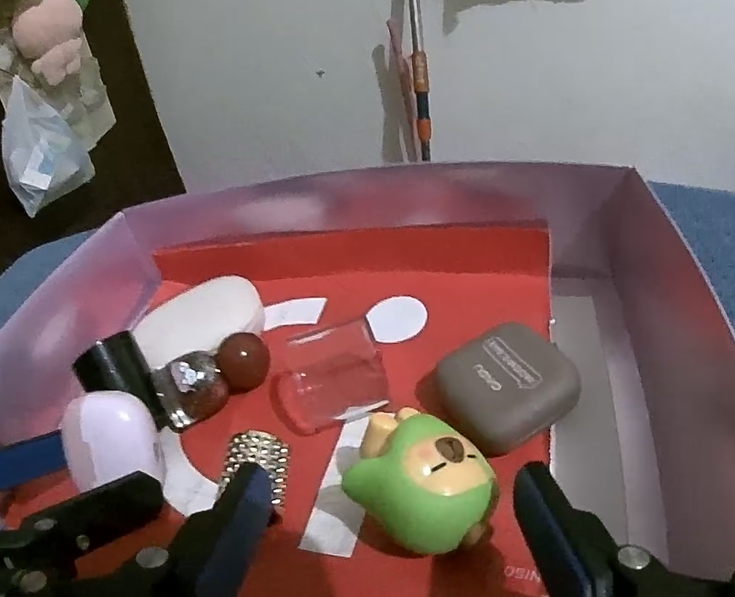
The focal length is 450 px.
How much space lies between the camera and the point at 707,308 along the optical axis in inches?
4.15

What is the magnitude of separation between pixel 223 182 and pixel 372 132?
50.4 centimetres

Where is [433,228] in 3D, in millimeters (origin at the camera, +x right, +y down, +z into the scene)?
(34, -36, 228)

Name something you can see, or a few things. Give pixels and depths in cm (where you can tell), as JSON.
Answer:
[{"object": "pink-walled tray", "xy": [716, 315], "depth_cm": 9.9}, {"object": "grey case", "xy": [504, 387], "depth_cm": 15.3}, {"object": "studded roller", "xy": [258, 454]}]

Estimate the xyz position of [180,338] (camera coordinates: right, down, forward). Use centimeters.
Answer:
(-9.5, 1.8, 21.2)

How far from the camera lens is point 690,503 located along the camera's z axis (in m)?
0.10

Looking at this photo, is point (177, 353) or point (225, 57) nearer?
point (177, 353)

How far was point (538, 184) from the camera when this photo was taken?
200 mm

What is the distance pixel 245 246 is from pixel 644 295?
21.6 centimetres

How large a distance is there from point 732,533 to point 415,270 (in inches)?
7.71

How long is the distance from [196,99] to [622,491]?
4.459 feet

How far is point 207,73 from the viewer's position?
43.27 inches

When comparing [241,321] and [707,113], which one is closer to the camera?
[241,321]

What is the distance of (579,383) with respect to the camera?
15.0 cm

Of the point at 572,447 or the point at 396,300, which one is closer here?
the point at 572,447

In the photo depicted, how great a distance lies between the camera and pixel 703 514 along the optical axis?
0.289 ft

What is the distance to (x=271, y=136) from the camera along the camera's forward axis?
1201mm

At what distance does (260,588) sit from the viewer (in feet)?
0.41
